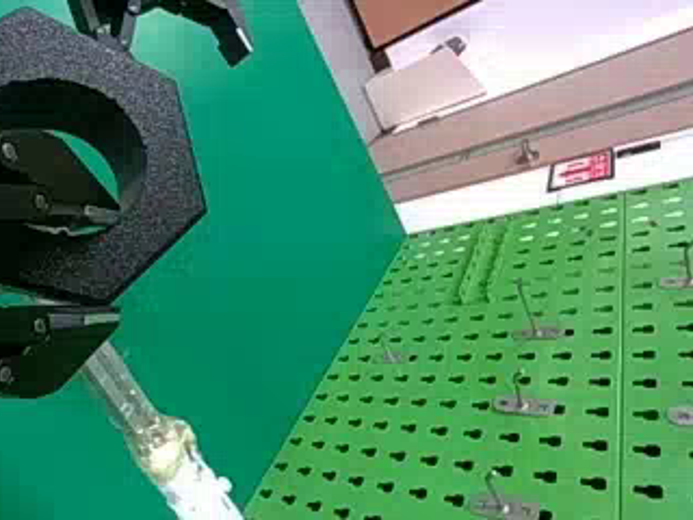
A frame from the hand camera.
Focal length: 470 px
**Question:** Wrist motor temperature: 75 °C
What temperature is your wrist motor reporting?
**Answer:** My wrist motor is reporting 75 °C.

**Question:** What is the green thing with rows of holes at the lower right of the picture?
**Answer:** It is a pegboard.

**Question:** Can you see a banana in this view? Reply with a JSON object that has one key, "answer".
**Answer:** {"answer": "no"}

**Question:** Compute the depth of point (574, 321) in camera coordinates. In mm, please.
**Answer:** It's roughly 757 millimeters from the lens.

**Question:** Does point (180, 464) sit beyond the 600 millimeters mark from the camera?
**Answer:** no

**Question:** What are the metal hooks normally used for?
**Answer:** Hanging tools or other items

**Question:** the depth at the point at (131, 406) (mm)?
**Answer:** I'd estimate 297 millimeters.

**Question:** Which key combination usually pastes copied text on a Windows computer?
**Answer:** Ctrl+V

